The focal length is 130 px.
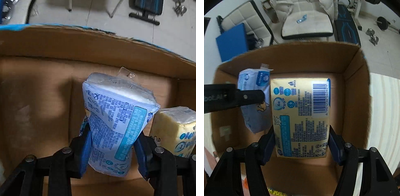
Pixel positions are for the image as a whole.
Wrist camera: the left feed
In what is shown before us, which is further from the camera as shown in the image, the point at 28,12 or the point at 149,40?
the point at 149,40

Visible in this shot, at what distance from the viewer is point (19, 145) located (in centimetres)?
17.4

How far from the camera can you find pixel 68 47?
0.365ft

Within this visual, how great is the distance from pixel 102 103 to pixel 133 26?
99.8 cm

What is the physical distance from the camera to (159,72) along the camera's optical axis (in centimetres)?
18.2

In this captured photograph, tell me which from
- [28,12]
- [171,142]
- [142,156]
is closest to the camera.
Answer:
[142,156]

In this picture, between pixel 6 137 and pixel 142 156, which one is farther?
pixel 6 137

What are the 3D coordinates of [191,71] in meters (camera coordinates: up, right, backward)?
(0.032, 0.116, -0.125)

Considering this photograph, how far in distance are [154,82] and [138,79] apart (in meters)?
0.035

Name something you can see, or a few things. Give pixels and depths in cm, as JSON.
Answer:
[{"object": "light blue tissue pack", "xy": [118, 124], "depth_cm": 9.4}, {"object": "yellow pack", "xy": [181, 130], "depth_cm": 10.0}, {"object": "open cardboard box", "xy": [14, 85], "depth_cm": 15.8}]

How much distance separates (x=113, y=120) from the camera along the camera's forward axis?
0.308ft

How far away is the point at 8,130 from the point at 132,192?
254mm

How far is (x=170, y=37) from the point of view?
951 millimetres

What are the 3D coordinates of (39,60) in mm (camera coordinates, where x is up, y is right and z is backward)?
(51, -84, -161)

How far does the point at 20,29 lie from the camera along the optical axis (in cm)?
6.6

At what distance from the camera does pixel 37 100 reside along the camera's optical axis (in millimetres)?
171

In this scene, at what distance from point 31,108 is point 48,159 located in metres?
0.114

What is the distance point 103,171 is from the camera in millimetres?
121
